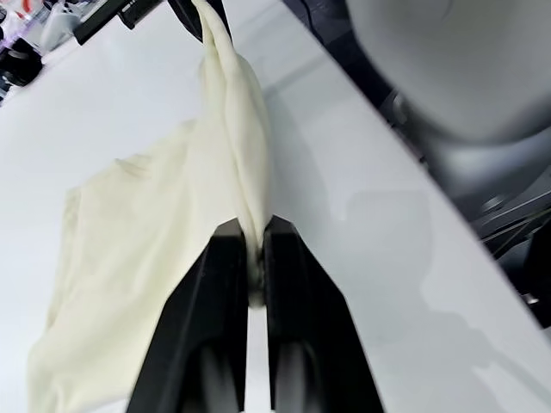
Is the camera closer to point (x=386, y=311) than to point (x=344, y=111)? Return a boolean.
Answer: True
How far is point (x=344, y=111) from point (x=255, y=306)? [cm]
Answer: 18.8
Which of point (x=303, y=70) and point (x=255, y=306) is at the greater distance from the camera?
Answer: point (x=303, y=70)
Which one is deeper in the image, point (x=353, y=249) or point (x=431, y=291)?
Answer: point (x=353, y=249)
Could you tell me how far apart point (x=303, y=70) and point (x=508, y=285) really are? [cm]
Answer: 23.7
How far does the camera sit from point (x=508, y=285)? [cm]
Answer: 12.3
